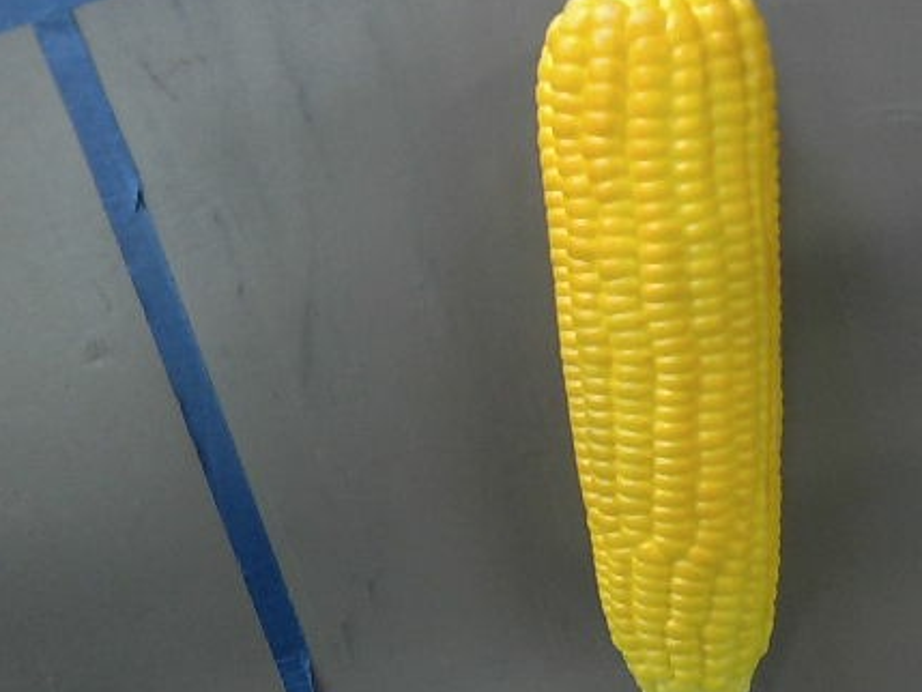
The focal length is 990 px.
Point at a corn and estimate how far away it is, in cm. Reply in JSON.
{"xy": [656, 67], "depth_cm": 18.8}
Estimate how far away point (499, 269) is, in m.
0.242
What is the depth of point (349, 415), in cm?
24.9
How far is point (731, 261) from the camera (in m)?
0.199
